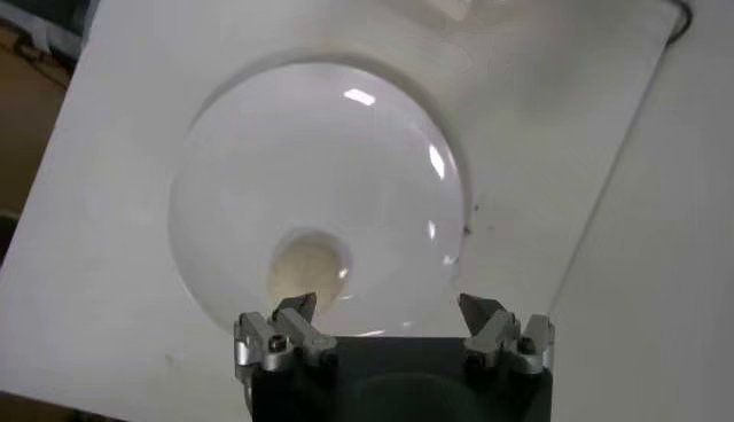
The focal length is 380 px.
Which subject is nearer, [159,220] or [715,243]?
[159,220]

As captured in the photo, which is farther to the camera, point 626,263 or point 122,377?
point 626,263

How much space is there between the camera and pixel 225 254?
1.325 ft

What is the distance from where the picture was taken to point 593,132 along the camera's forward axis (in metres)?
0.460

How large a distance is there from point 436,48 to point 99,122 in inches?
14.19

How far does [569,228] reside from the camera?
1.551 ft

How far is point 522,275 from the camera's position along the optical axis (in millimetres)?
470

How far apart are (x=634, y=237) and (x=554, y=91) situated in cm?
22.1

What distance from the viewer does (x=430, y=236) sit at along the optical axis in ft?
1.444

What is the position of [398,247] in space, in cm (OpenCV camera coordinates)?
(3.2, 4.0, 43.6)

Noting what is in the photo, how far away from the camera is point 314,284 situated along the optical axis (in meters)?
0.421

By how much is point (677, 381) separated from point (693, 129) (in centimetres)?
35.1

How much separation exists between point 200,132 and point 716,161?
63.5cm

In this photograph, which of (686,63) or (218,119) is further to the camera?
(686,63)

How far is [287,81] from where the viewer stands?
37.6cm

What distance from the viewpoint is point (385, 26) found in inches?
15.94

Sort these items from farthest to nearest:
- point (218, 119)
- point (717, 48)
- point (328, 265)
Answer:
point (717, 48), point (328, 265), point (218, 119)

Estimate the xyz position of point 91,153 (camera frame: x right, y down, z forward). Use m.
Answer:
(-0.283, -0.060, 0.376)

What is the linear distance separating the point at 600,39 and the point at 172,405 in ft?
2.150

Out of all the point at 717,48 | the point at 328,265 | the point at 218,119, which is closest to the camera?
the point at 218,119

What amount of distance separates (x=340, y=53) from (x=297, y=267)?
23.7 cm

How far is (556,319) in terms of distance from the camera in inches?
18.95

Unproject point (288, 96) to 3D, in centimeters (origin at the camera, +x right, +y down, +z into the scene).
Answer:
(-8.5, -11.8, 38.3)
